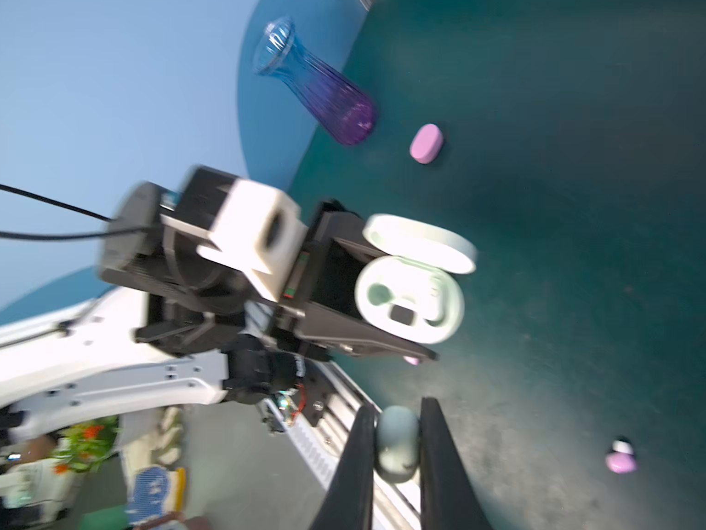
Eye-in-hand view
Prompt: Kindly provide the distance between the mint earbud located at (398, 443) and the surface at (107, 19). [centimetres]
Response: A straight line from the mint earbud located at (398, 443) to the surface at (107, 19) would be 70.7 centimeters long.

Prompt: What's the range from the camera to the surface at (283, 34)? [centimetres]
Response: The distance from the camera to the surface at (283, 34) is 46.1 centimeters.

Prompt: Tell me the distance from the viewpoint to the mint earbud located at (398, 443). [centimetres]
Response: The distance from the camera to the mint earbud located at (398, 443) is 8.2 centimeters.

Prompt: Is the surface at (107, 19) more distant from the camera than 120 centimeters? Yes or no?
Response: no

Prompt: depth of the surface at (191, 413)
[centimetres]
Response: Relative to the camera, the surface at (191, 413) sits at a depth of 78.6 centimeters.

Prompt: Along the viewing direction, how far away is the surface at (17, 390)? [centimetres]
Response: The estimated depth of the surface at (17, 390) from the camera is 32.7 centimeters.

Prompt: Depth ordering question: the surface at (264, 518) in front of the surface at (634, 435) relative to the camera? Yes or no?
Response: no

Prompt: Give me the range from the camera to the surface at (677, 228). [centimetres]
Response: In camera coordinates, the surface at (677, 228) has a depth of 28.5 centimeters.

